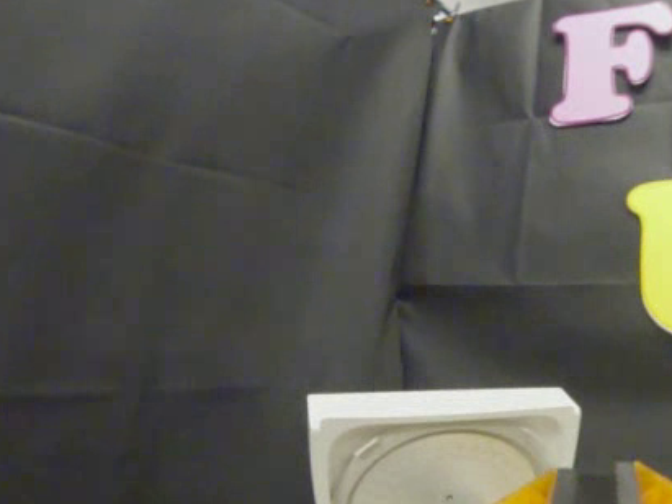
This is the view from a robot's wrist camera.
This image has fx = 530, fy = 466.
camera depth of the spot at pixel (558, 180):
98.9 cm
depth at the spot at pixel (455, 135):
125.0 cm
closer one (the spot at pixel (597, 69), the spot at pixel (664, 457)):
The spot at pixel (664, 457)
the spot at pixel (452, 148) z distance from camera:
124.4 cm
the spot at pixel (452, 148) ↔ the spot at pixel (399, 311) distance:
46.7 cm
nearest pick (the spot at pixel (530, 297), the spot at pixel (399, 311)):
The spot at pixel (530, 297)
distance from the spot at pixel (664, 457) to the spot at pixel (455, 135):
95.8 cm
